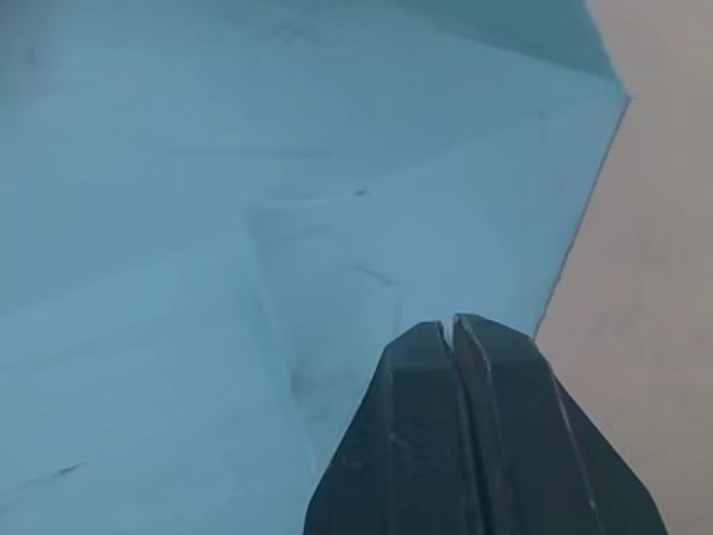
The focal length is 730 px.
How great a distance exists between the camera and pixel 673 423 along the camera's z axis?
97mm

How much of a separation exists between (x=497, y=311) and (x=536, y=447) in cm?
4.4

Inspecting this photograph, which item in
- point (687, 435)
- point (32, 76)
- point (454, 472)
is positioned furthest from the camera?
point (32, 76)

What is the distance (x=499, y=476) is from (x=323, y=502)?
0.054 ft

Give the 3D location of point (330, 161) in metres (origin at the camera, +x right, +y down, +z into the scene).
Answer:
(-0.004, -0.018, 0.122)

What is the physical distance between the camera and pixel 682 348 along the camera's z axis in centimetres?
10.1

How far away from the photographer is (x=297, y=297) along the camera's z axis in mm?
110

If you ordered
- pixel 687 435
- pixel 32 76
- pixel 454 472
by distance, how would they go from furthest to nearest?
pixel 32 76, pixel 687 435, pixel 454 472

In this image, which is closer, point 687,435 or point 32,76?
point 687,435

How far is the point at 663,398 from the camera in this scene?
98mm

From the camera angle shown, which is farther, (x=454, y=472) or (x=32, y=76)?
(x=32, y=76)

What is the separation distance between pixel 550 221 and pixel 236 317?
51mm

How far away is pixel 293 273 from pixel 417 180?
0.084ft

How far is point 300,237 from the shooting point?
0.115m

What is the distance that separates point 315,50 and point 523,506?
9.8cm

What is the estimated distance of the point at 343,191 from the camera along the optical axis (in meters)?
0.118

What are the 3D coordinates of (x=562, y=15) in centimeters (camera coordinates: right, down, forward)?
(3.7, -4.5, 12.8)

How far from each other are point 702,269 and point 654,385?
0.020 metres

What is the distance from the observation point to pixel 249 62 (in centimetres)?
13.5

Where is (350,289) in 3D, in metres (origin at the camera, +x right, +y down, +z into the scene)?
(-0.001, 0.003, 0.110)

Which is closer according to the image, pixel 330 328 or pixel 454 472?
pixel 454 472

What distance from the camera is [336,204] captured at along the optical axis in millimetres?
117

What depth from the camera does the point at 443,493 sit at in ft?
0.206
